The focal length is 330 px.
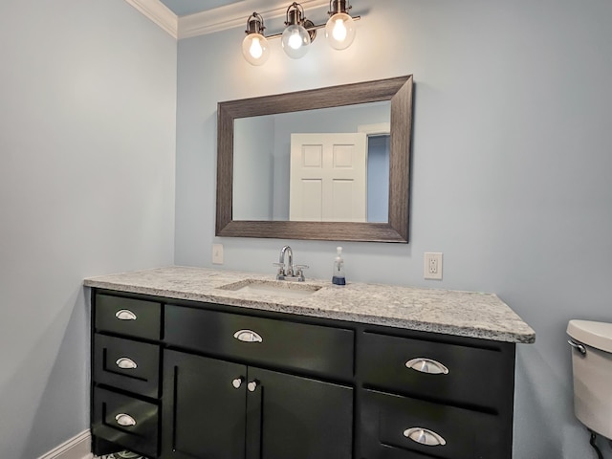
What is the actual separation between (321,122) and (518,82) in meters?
0.91

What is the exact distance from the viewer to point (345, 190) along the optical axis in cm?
172

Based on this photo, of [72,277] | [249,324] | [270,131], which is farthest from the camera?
[270,131]

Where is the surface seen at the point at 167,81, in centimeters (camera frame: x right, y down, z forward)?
(-86, -92, 206)

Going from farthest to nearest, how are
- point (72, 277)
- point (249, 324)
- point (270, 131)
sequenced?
point (270, 131) → point (72, 277) → point (249, 324)

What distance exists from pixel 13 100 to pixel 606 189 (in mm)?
2383

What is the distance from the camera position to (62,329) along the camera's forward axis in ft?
5.03

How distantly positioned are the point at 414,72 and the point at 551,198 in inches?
32.6

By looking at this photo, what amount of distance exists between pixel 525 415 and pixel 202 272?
172cm

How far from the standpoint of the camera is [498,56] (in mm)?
1455

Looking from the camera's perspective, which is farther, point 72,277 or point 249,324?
point 72,277

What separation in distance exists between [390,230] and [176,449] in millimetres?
1354

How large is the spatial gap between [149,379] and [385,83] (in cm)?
175

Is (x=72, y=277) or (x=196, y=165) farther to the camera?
(x=196, y=165)

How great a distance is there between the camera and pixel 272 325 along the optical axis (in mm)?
1214

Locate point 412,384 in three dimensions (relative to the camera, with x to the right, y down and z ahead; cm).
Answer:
(33, 48, 103)

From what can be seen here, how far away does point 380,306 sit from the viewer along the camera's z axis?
118 centimetres

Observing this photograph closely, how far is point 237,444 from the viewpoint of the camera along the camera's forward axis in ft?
4.18

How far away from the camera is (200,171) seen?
2.07 metres

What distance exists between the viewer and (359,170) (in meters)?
1.69

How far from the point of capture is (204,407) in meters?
1.34

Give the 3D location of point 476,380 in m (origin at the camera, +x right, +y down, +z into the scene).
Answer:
(0.50, 0.44, 0.96)
